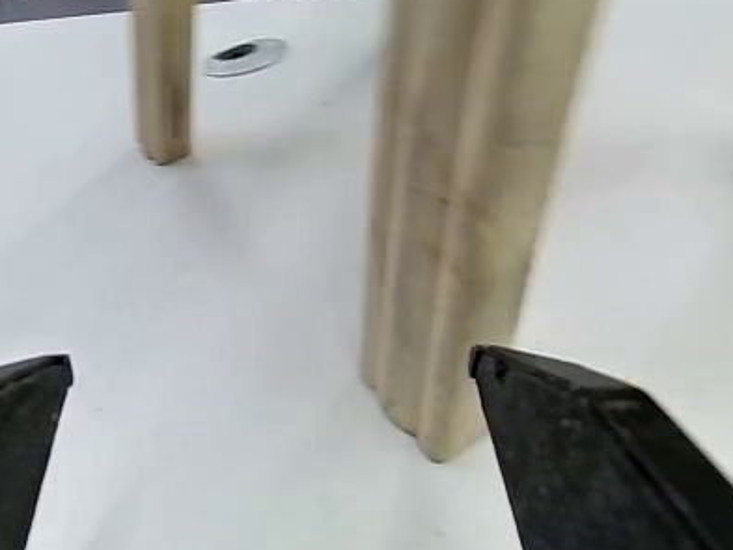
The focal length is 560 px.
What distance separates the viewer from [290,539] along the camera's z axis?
0.124 m

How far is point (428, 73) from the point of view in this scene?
4.13 inches

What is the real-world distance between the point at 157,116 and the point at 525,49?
0.210 m

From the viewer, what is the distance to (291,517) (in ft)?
0.420

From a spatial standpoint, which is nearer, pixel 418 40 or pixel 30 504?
pixel 30 504

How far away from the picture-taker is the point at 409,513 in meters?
0.127

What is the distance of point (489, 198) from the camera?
105 millimetres

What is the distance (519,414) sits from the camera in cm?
8.9

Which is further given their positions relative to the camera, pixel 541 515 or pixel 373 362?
pixel 373 362

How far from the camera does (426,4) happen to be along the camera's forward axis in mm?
101

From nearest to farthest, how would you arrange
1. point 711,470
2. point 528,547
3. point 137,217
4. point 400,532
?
point 711,470 < point 528,547 < point 400,532 < point 137,217

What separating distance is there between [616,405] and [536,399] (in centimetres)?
1.3

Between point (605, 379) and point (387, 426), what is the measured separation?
2.93 inches

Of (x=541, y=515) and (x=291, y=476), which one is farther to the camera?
(x=291, y=476)

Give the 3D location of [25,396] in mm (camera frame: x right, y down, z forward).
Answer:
(-52, 18, 79)

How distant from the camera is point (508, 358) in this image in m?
0.093

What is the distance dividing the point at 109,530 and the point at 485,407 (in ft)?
0.306

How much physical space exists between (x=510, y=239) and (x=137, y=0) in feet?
0.683

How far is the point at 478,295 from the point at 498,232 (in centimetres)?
1.4

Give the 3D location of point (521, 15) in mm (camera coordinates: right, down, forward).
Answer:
(22, -38, 91)

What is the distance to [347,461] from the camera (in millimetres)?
138

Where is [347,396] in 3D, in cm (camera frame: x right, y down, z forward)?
(-0.5, 3.3, 15.3)

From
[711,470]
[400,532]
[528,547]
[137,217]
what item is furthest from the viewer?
[137,217]
